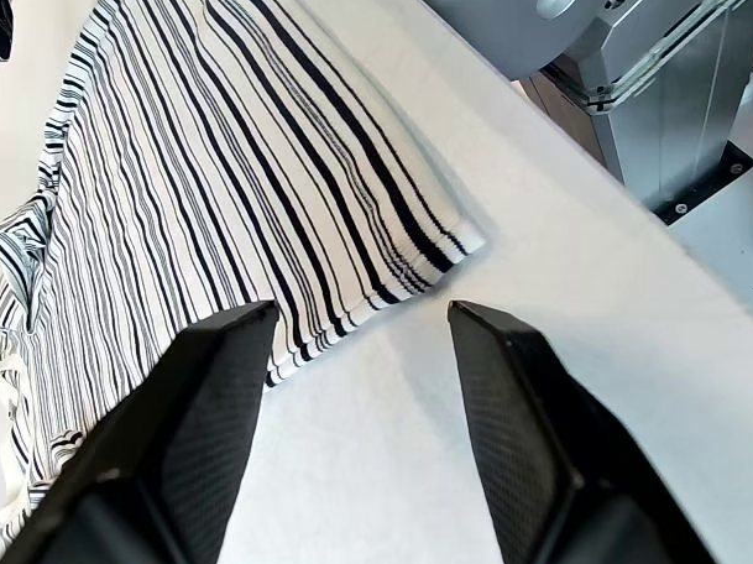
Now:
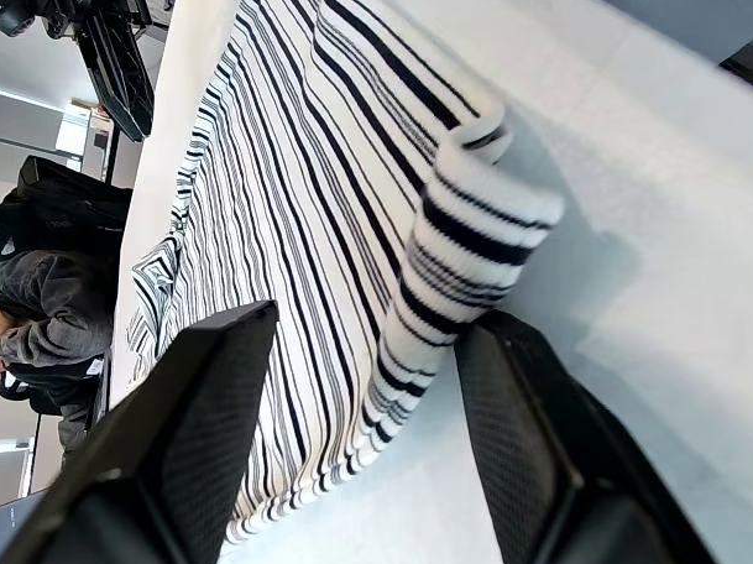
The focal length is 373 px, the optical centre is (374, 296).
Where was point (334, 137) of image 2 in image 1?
[230, 98]
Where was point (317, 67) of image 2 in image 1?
[210, 27]
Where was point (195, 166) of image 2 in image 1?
[68, 118]
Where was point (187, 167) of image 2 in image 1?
[57, 118]
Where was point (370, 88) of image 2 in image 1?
[262, 54]
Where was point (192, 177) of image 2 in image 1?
[64, 130]
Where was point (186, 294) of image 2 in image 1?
[63, 259]
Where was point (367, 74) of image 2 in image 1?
[260, 42]
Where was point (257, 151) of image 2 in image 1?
[146, 105]
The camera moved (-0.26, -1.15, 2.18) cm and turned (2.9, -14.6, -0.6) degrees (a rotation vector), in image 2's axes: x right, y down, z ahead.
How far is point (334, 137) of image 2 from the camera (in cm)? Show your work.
In image 1: (230, 98)
Lens distortion: small
Corrected for the turn = (230, 98) rotated by (-2.9, 14.6, 0.6) degrees = (335, 132)
Shift in y = 132 - 137 = -5 px, too small to triangulate
Depth by eye ≈ 14.9 cm
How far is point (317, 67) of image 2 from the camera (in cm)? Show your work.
In image 1: (210, 27)
Lens distortion: small
Corrected for the turn = (210, 27) rotated by (-2.9, 14.6, 0.6) degrees = (320, 71)
Shift in y = 71 - 67 = 4 px, too small to triangulate
Depth by eye ≈ 16.9 cm
